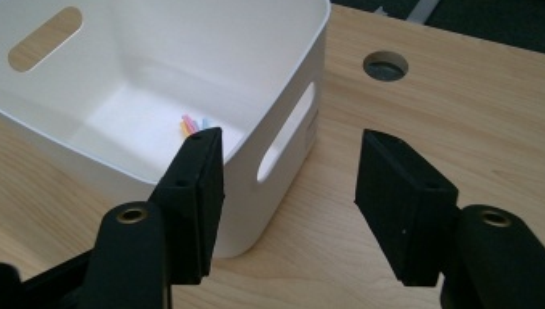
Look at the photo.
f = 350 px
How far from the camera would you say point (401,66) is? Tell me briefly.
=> About 16.2 in from the camera.
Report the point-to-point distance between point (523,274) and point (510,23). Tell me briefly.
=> 65.6 in
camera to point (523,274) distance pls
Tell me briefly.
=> Looks like 2.2 in.
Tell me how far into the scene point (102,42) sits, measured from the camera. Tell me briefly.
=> Close to 14.3 in.
